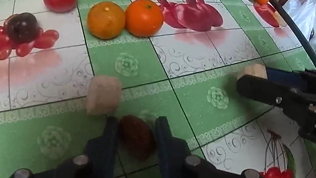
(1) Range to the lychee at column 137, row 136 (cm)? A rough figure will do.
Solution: Around 11 cm.
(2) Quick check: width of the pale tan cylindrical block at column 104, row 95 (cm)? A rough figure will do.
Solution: Roughly 2 cm.
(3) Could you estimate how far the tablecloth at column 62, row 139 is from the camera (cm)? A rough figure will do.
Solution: Estimated at 12 cm.
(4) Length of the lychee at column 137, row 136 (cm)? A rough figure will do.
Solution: It measures roughly 3 cm.
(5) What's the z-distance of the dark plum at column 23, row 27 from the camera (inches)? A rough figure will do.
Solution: That's 5 in.
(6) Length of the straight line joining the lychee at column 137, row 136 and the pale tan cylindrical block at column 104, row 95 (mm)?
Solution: About 33 mm apart.
